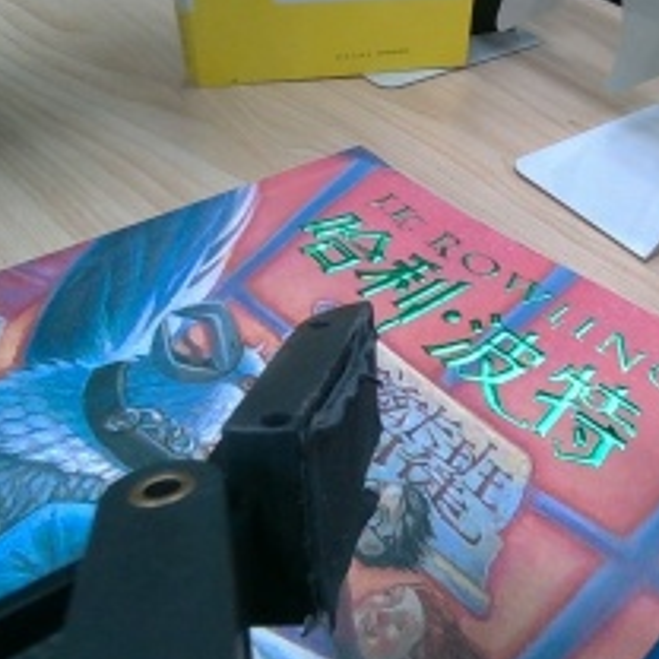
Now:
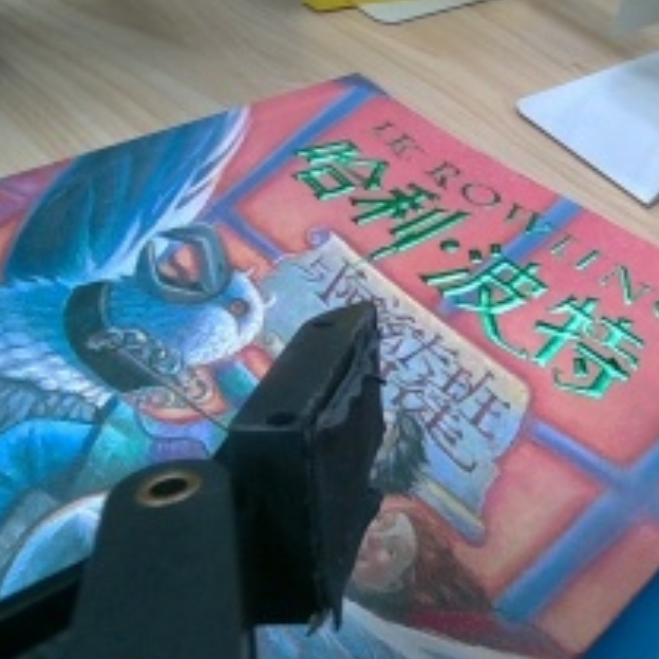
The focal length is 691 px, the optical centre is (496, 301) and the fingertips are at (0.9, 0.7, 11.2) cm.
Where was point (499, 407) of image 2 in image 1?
[501, 478]
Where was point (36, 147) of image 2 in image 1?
[59, 229]
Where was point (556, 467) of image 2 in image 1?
[557, 538]
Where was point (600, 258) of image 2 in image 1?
[597, 325]
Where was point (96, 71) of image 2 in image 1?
[114, 148]
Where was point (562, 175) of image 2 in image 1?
[560, 232]
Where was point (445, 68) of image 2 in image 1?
[445, 130]
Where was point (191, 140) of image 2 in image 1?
[203, 219]
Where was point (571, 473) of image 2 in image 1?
[572, 544]
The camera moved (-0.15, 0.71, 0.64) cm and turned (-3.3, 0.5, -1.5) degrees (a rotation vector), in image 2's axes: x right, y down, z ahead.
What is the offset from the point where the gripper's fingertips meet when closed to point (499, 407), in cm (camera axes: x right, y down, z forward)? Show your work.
Match in image 1: (501, 478)
Lens distortion: small
Without the rotation = (501, 478) rotated by (3.3, -0.5, 1.5) degrees = (491, 436)
Shift in y = 436 - 407 = 29 px
Pixels from centre = 436 - 301 = 135 px
Depth = (focal length × move down - pixels from centre × move ahead) / shift = (691 × 0.71 - 135 × 0.64) / 29 = (490.61 - 86.4) / 29 = 404.21 / 29 = 13.9 cm
Right of the camera = (x - centre x) × depth / focal length = (499 - 496) × 13.9 / 691 = 0.1 cm
Down from the camera = (y - centre y) × depth / focal length = (407 - 301) × 13.9 / 691 = 2.1 cm
From the fingertips = (right, down, depth) - fingertips = (0.1, 2.1, 13.9) - (0.9, 0.7, 11.2) = (-0.8, 1.4, 2.7) cm
If I closed now, would that point be between the fingertips? no
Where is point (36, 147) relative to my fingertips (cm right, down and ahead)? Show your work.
Match in image 1: (59, 229)
Lens distortion: too large to triangulate
Estimated depth ≈ 24.2 cm
Right of the camera ≈ -16.3 cm
Down from the camera ≈ -5.5 cm
From the fingertips = (right, down, depth) - fingertips = (-16.3, -5.5, 24.2) - (0.9, 0.7, 11.2) = (-17.2, -6.2, 13.0) cm
If I closed now, would that point be between the fingertips? no
